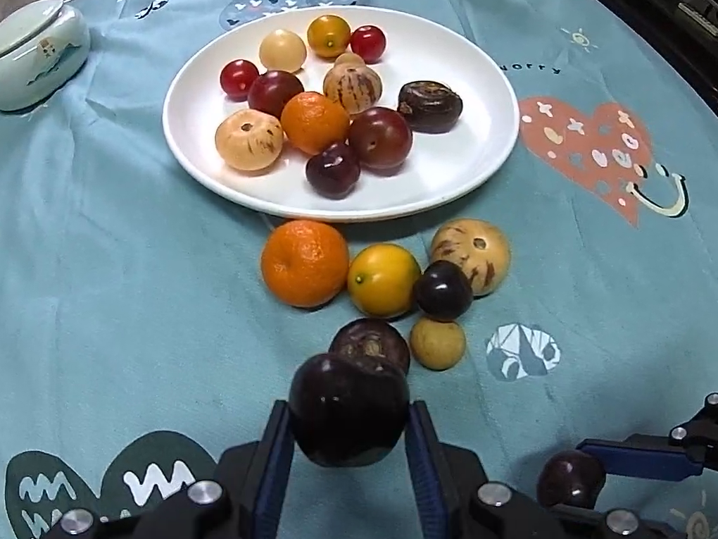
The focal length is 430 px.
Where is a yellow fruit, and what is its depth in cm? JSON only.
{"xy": [384, 272], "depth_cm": 20.9}
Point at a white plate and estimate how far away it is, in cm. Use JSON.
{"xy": [447, 164], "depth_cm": 27.5}
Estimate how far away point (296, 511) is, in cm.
18.6
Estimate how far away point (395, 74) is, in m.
0.324
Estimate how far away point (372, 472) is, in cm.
19.6
